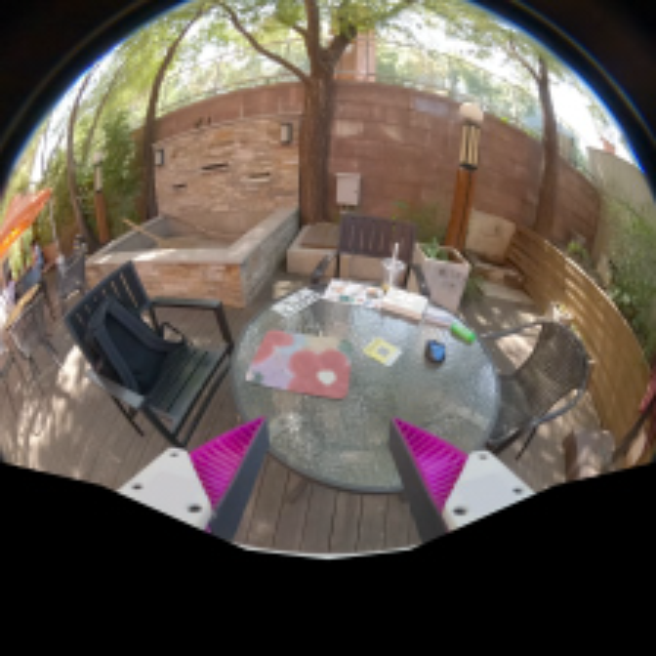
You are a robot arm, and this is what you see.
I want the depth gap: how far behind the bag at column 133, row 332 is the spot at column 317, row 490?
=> Around 15 centimeters.
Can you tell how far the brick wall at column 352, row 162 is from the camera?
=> Around 298 centimeters.
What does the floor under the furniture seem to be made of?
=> Wooden planks.
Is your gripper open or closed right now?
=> It's open.
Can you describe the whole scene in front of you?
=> I'm at an outdoor patio with a round glass table that holds a floral mat, a drink cup with a straw and some small items. Chairs stand around the table, and a dark bag rests on the one to the left. Behind it are trees, a stone-faced planter or basin, a lamp post and a tall reddish-brown wall.
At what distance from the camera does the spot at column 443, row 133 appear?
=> Around 247 centimeters.
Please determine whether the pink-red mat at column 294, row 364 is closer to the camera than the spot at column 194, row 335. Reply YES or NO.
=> YES.
